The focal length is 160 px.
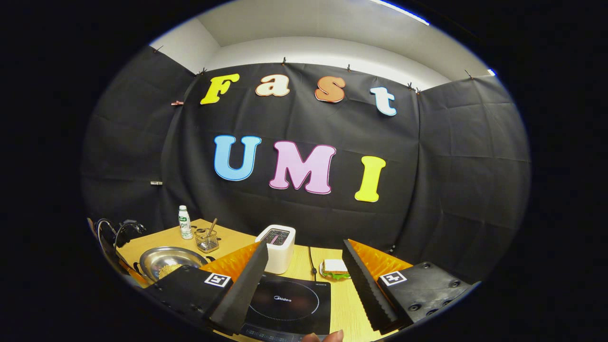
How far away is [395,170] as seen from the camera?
2.866 feet

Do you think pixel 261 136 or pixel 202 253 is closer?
pixel 202 253

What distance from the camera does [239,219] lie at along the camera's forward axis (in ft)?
2.91

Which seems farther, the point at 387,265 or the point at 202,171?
the point at 202,171

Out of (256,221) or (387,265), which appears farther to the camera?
(256,221)

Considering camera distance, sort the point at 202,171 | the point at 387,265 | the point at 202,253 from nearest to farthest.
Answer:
the point at 387,265 < the point at 202,253 < the point at 202,171

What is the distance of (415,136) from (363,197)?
0.66 metres

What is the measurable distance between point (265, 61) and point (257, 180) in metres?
1.16

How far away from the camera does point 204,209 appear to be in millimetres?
862

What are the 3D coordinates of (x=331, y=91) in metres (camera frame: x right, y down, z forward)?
(0.192, -0.665, 0.920)

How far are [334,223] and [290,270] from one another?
45.3 cm

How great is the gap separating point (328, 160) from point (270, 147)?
1.167 ft

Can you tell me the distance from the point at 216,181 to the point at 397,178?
117.6cm

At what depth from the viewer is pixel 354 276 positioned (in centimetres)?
9.1

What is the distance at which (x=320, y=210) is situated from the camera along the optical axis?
888 mm

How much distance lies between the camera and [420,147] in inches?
34.00

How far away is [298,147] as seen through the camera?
35.34 inches

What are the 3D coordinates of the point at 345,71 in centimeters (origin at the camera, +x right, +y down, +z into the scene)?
(33.4, -94.3, 93.3)

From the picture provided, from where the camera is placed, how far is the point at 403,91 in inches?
35.88

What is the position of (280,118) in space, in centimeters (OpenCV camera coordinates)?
(-14.5, -39.9, 89.6)

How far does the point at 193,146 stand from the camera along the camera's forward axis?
0.85 metres

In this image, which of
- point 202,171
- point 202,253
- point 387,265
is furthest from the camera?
point 202,171

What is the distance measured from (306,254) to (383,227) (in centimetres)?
55.6
